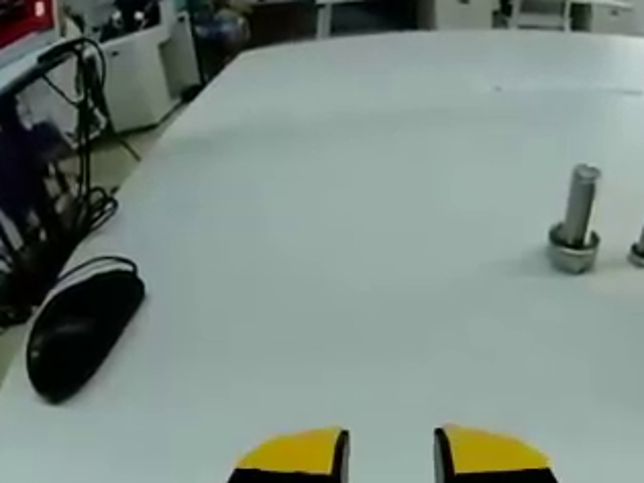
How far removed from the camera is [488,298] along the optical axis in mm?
240

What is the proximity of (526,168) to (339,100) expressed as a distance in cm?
30.8

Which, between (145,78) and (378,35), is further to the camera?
(145,78)

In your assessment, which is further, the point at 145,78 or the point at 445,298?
the point at 145,78

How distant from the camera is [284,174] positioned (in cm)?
41.6

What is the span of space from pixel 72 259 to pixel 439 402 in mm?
338

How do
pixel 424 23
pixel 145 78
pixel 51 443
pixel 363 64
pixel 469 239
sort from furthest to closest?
pixel 145 78 → pixel 424 23 → pixel 363 64 → pixel 469 239 → pixel 51 443

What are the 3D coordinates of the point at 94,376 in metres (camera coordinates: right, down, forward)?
(-0.147, 0.084, 0.238)

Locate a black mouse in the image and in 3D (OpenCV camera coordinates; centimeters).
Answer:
[80, 327], at (-15.7, 5.4, 24.3)

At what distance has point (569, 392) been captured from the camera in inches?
6.97

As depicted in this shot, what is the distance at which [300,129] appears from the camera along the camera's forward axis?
508mm

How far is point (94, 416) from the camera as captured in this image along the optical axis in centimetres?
21.2

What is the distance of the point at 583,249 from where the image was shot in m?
0.234

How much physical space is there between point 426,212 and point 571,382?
0.176m

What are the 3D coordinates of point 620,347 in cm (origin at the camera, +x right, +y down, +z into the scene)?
(16.0, 5.9, 18.9)

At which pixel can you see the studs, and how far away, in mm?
[577, 217], 229 mm

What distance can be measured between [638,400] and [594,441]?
3.6 cm

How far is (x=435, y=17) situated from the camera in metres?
2.642

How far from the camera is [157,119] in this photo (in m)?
3.388
